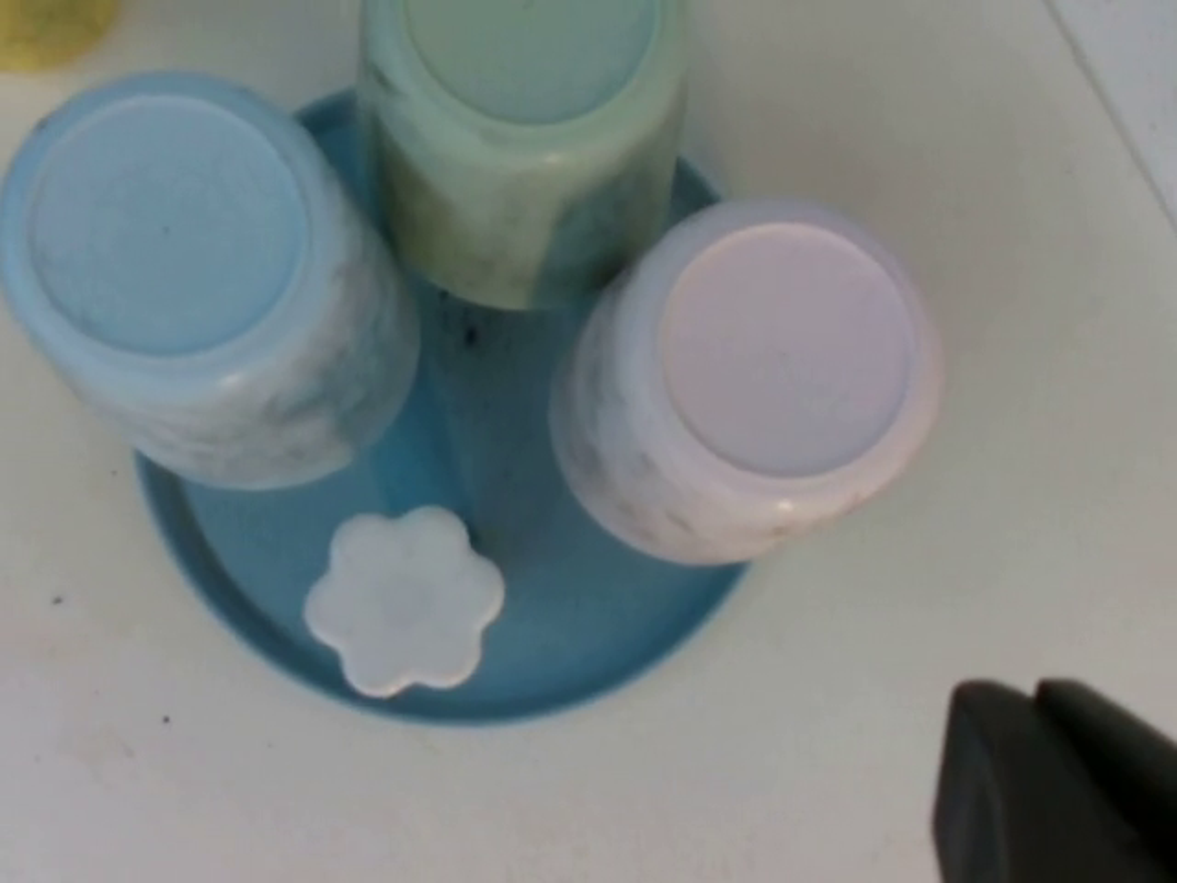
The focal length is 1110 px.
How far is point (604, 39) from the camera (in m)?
0.20
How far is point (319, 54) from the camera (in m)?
0.34
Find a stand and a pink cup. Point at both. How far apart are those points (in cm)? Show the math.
Stand: pixel (552, 624), depth ≈ 34.0 cm
Pink cup: pixel (782, 348), depth ≈ 19.6 cm
Difference in the image plane ≈ 8.2 cm
Depth difference = 34.0 - 19.6 = 14.4 cm
Straight-line distance = sqrt(difference in the image plane^2 + depth difference^2) = sqrt(8.2^2 + 14.4^2) = 16.6 cm
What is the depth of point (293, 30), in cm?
34.5
